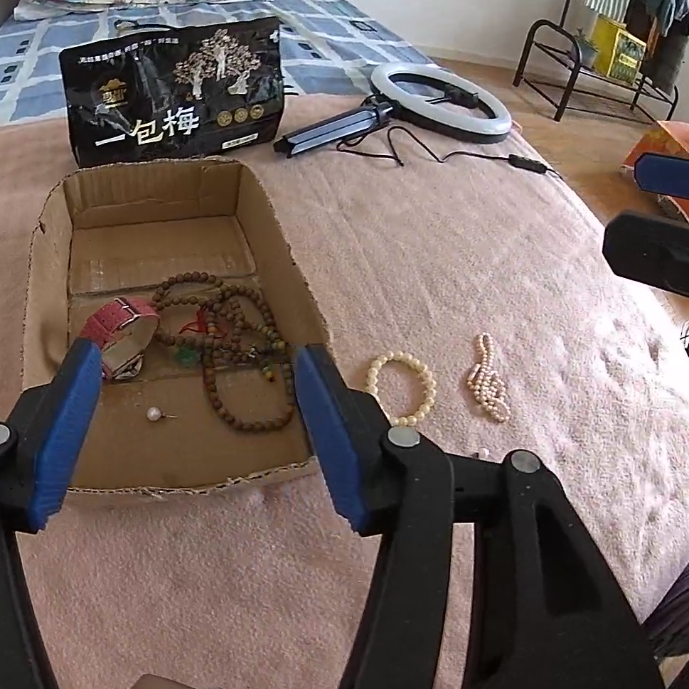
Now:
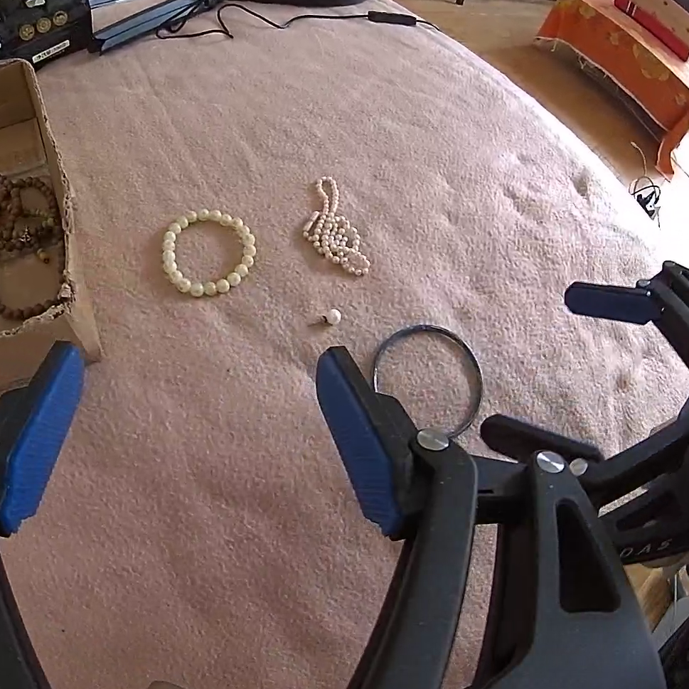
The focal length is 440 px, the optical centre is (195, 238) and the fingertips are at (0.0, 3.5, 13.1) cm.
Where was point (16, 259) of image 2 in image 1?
[237, 371]
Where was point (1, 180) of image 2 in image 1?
[210, 280]
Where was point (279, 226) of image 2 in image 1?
[451, 373]
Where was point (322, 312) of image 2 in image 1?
[476, 449]
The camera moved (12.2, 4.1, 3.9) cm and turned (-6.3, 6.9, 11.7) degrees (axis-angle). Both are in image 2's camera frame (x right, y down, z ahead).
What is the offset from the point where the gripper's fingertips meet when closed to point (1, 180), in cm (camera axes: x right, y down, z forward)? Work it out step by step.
In image 1: (210, 280)
Lens distortion: too large to triangulate
Depth ≈ 30.0 cm
Right of the camera ≈ -14.4 cm
Down from the camera ≈ -4.3 cm
From the fingertips = (right, down, depth) - fingertips = (-14.4, -4.3, 30.0) - (0.0, 3.5, 13.1) = (-14.4, -7.8, 16.9) cm
If I closed now, would that point be between the fingertips? no
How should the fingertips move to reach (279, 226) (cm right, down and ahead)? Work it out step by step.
In image 1: (451, 373)
Lens distortion: too large to triangulate
Depth ≈ 27.8 cm
Right of the camera = (x - centre x) * depth / focal length = (279 - 195) * 27.8 / 440 = 5.3 cm
Down from the camera = (y - centre y) * depth / focal length = (226 - 238) * 27.8 / 440 = -0.8 cm
From the fingertips = (right, down, depth) - fingertips = (5.3, -0.8, 27.8) - (0.0, 3.5, 13.1) = (5.3, -4.3, 14.7) cm
If I closed now, would that point be between the fingertips? no
